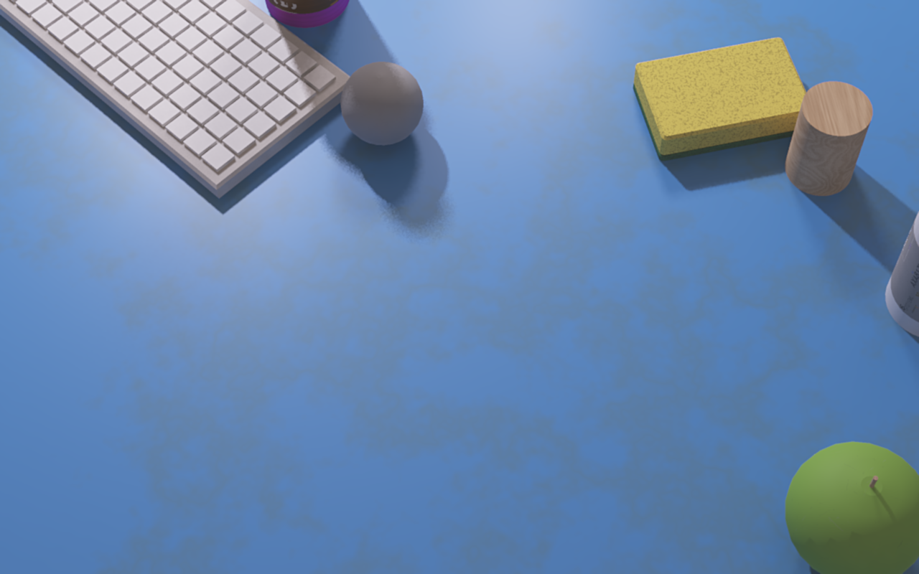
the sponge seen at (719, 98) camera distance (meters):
0.995
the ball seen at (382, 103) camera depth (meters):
0.969
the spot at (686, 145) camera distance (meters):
0.989
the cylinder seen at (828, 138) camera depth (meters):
0.931
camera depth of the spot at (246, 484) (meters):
0.879
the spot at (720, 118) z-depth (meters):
0.986
